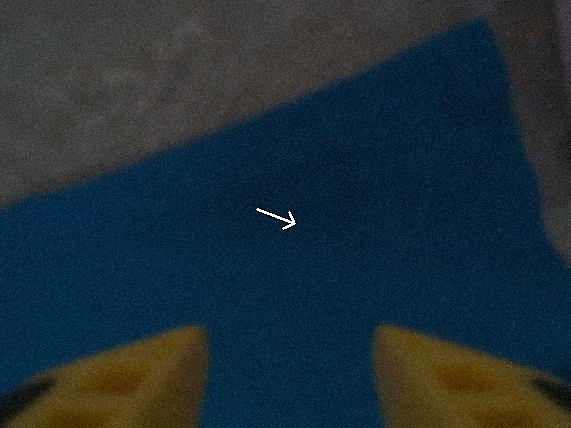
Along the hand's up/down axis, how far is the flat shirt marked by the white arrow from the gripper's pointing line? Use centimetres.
0.6 up

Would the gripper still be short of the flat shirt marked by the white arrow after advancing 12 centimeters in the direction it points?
No.

